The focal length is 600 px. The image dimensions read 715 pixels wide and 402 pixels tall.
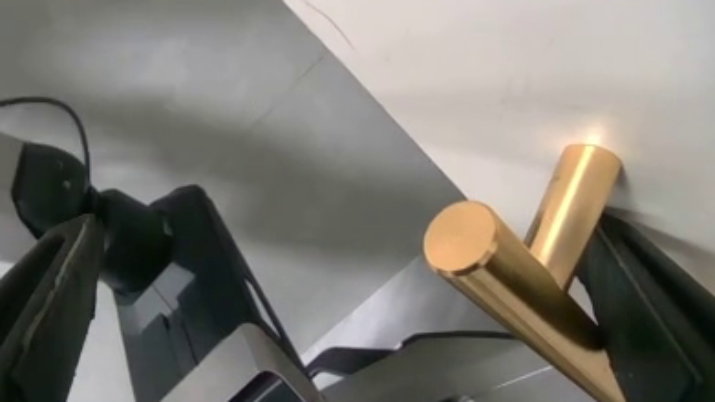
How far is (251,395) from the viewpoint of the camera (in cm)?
58.0

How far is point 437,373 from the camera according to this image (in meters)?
0.834

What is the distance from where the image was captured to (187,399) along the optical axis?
0.601 metres

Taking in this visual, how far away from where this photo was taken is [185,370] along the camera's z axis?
0.625 m

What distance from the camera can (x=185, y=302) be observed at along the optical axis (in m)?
0.687

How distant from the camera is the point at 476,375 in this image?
82.4 cm
